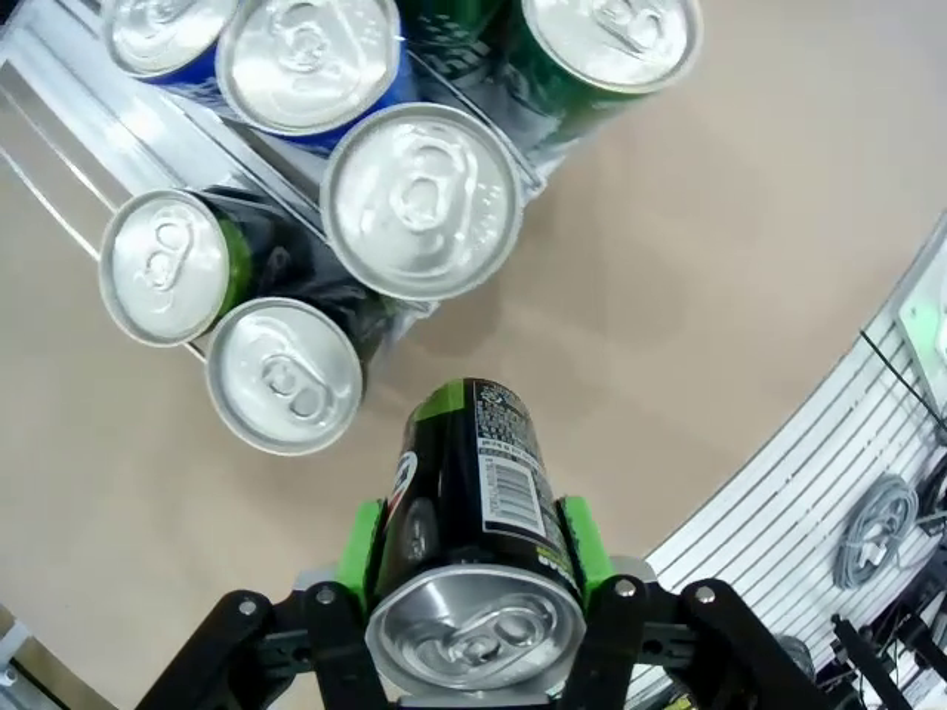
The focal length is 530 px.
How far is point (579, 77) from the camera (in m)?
0.127
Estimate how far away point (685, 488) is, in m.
0.321
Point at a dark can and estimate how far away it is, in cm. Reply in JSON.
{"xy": [478, 613], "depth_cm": 10.1}
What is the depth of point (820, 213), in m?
0.281
